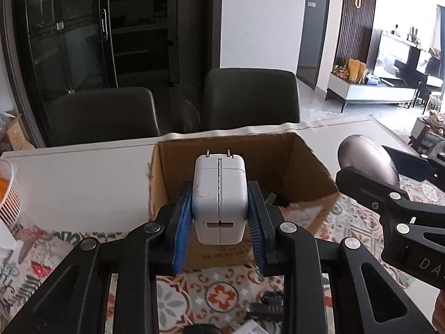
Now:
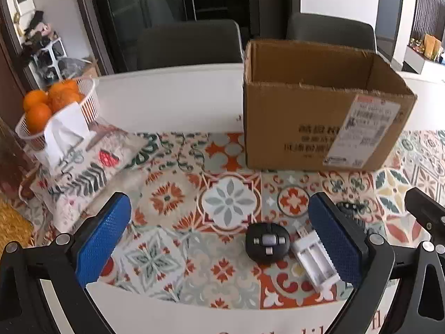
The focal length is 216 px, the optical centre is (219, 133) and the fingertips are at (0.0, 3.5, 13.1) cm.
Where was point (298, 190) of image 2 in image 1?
[224, 286]
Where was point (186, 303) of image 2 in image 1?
out of view
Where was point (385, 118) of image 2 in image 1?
[305, 219]
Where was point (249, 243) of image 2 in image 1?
out of view
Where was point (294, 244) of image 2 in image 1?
out of view
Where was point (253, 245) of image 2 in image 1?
out of view
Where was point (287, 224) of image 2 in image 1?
[219, 319]
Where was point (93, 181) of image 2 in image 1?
[33, 292]
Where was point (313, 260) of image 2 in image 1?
out of view
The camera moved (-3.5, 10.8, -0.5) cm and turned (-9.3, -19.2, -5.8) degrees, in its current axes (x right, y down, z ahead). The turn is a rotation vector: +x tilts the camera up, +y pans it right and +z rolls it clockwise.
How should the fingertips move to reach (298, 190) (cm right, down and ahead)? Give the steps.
Same point in image 1: (224, 286)
Lens distortion: too large to triangulate
Depth ≈ 29.5 cm
Right of the camera ≈ 11.7 cm
Down from the camera ≈ 8.4 cm
From the fingertips = (right, down, depth) - fingertips = (11.7, 8.4, 29.5) - (0.0, 3.5, 13.1) = (11.7, 4.9, 16.4) cm
If I closed now, would that point be between the fingertips? no
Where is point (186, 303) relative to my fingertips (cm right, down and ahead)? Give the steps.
Same point in image 1: out of view, so can't triangulate
Depth ≈ 19.4 cm
Right of the camera ≈ -3.8 cm
Down from the camera ≈ 20.1 cm
From the fingertips = (right, down, depth) - fingertips = (-3.8, 20.1, 19.4) - (0.0, 3.5, 13.1) = (-3.8, 16.6, 6.3) cm
If I closed now, would that point be between the fingertips? no
